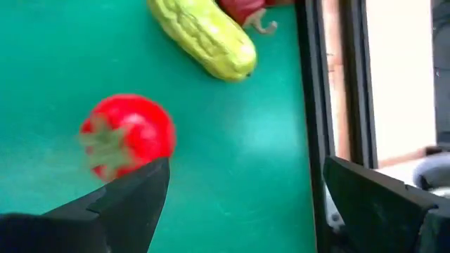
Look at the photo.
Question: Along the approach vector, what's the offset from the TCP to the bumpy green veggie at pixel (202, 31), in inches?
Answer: 4.1 in

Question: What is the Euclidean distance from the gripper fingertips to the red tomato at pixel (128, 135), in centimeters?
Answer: 9.5 cm

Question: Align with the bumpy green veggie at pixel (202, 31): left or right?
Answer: left

